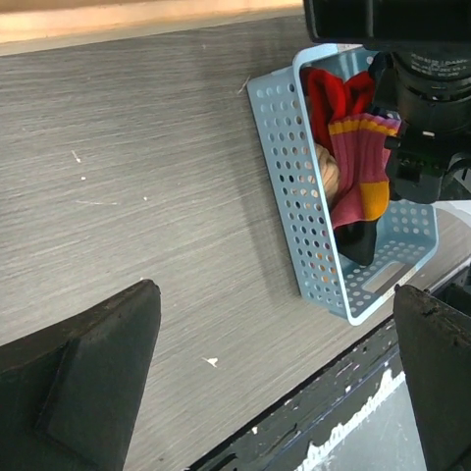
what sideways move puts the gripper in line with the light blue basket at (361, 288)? 10.1cm to the right
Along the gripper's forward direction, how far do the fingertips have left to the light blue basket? 21.0cm
